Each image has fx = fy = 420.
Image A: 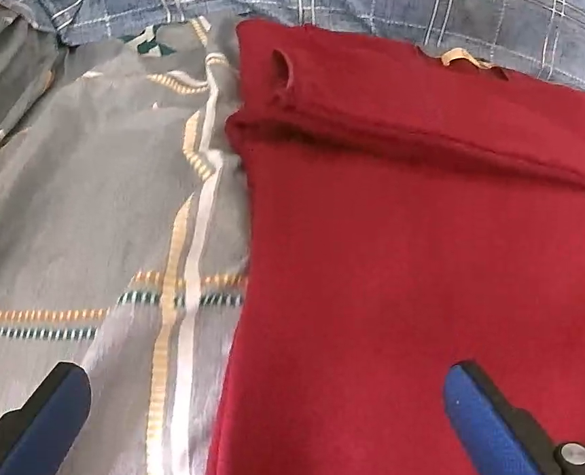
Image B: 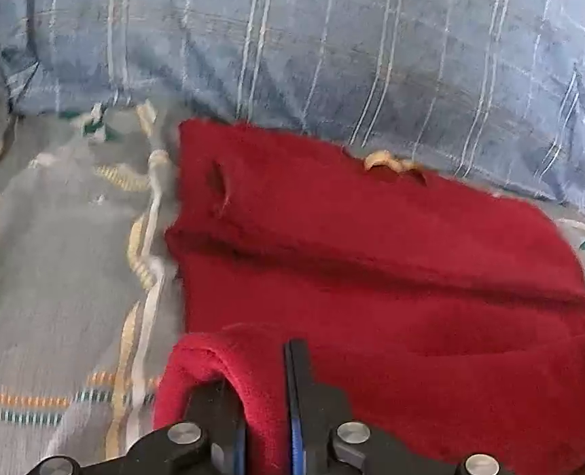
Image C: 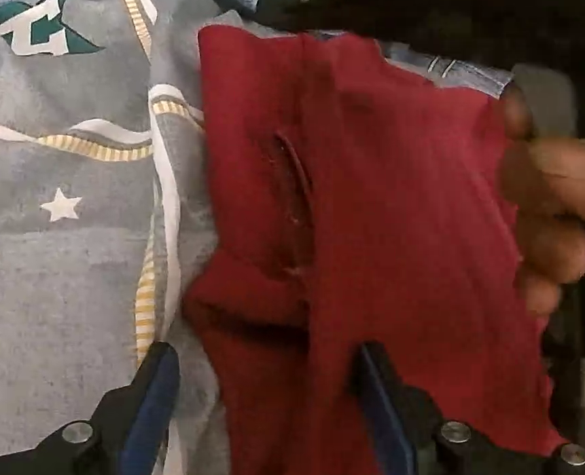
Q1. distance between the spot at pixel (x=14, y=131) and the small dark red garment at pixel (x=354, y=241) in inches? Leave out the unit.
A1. 5.6

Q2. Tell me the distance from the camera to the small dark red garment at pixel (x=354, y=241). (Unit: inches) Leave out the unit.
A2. 5.8

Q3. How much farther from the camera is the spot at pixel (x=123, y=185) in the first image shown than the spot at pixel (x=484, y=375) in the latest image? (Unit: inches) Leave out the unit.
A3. 2.6

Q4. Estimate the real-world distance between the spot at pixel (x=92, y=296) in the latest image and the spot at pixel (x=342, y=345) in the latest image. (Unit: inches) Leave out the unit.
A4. 3.3

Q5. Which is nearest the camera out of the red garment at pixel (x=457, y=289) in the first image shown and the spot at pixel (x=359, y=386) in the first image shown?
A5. spot at pixel (x=359, y=386) in the first image shown

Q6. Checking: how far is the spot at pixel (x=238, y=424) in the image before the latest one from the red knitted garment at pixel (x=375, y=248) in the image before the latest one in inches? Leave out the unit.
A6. 8.6

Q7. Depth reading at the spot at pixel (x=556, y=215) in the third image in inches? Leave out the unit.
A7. 3.7

